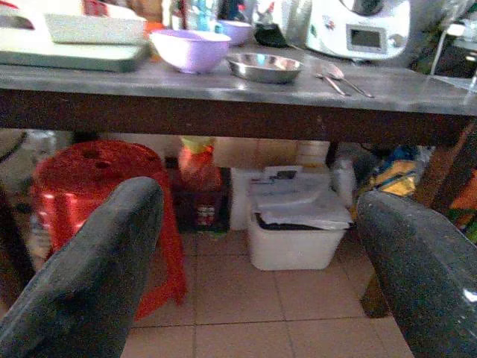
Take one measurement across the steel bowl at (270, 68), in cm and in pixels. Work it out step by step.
Real size ~ 13.0 cm
Edge pixels: (229, 64), (299, 72)
Apparent size = sqrt((299 - 229)**2 + (72 - 64)**2) = 70 px
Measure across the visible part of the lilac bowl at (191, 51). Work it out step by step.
Real size ~ 12.6 cm
Edge pixels: (157, 51), (226, 51)
Apparent size = 226 - 157 = 69 px
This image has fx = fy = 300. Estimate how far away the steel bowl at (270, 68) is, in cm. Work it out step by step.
Distance from the camera = focal length * real size / apparent size = 300 * 13.0 / 70 = 55.7 cm
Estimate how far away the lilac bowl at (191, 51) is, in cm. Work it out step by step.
Distance from the camera = focal length * real size / apparent size = 300 * 12.6 / 69 = 54.8 cm
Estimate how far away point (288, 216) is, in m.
0.974
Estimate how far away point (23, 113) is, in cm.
50.0
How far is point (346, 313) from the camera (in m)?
0.984
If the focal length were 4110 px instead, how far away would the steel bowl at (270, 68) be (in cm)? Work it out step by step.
Distance from the camera = focal length * real size / apparent size = 4110 * 13.0 / 70 = 763.3 cm
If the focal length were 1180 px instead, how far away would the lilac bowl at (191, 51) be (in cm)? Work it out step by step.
Distance from the camera = focal length * real size / apparent size = 1180 * 12.6 / 69 = 215.5 cm
